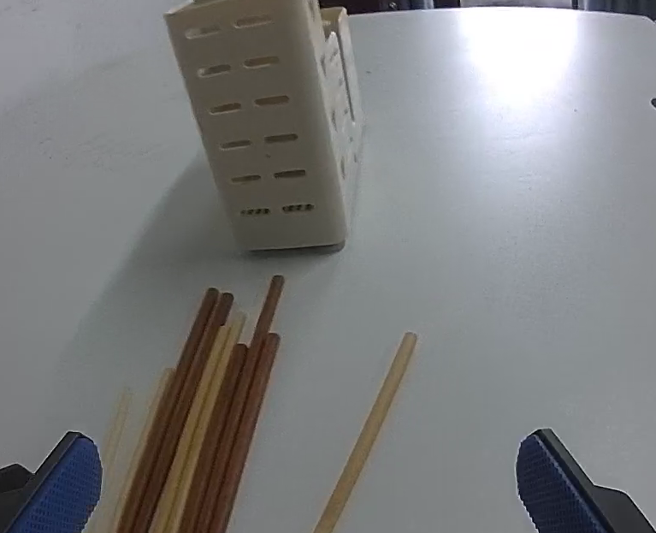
closer to camera (the point at (620, 166) vs the slotted holder at (269, 132)) - The slotted holder at (269, 132)
the table at (576, 337) depth value - 22.6 cm
the point at (121, 323) depth (from camera) - 27.1 cm
the point at (229, 355) z-depth - 23.8 cm
range to the point at (599, 429) - 18.4 cm
proximity winner the point at (195, 66) vs the point at (635, 208) - The point at (195, 66)
sensor-to-point at (454, 391) distance - 21.4 cm
